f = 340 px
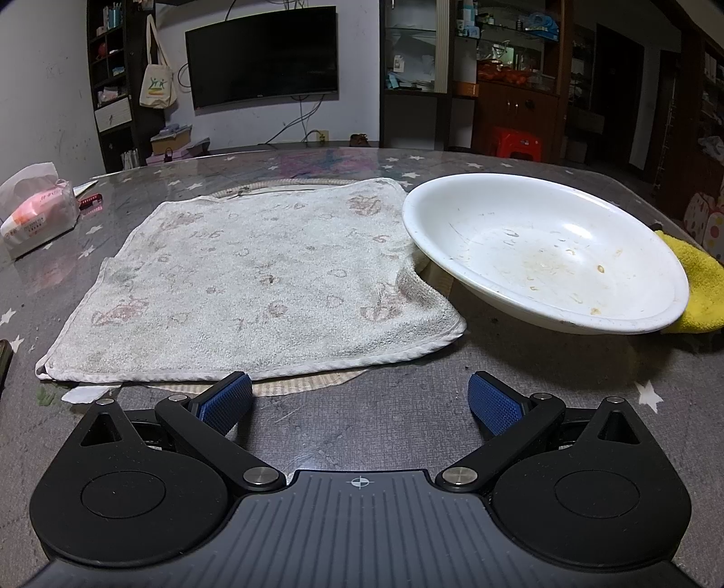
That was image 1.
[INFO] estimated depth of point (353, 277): 9.2 inches
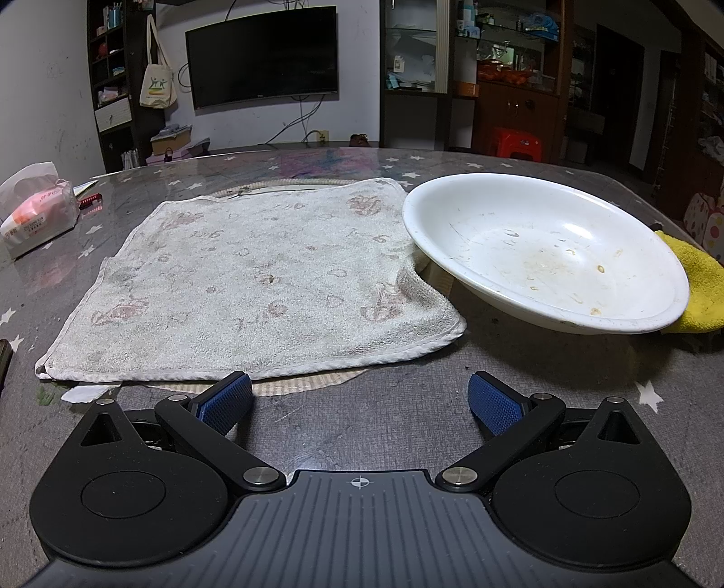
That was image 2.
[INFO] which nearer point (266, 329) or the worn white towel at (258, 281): point (266, 329)
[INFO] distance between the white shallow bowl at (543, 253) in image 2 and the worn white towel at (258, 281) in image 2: 8.8 inches
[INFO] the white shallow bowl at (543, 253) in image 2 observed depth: 9.8 inches
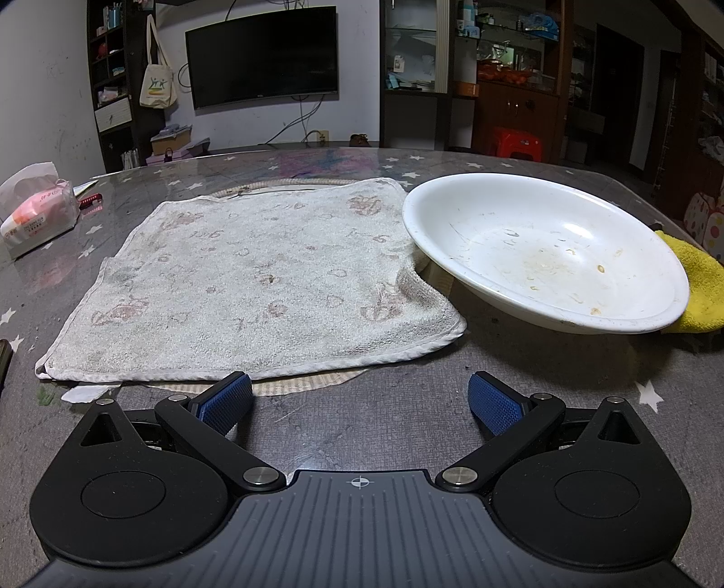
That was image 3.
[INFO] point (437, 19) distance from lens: 52.3 inches
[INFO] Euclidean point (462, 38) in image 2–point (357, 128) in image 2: 37.1 inches
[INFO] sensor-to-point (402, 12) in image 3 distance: 54.6 inches
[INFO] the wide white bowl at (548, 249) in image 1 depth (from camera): 10.0 inches
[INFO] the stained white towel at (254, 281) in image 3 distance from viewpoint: 9.1 inches
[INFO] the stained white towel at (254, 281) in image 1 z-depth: 9.1 inches
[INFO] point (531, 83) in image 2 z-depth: 73.7 inches
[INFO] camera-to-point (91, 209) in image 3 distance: 15.1 inches
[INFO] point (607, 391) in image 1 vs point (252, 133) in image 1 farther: point (252, 133) in image 1
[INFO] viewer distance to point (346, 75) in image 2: 73.3 inches
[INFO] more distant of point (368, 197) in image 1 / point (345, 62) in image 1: point (345, 62) in image 1
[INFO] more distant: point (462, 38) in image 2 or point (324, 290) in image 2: point (462, 38) in image 2
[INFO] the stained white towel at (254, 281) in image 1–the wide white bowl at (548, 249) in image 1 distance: 9.3 inches
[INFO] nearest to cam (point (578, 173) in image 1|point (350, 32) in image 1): point (578, 173) in image 1
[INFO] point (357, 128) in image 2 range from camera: 82.3 inches
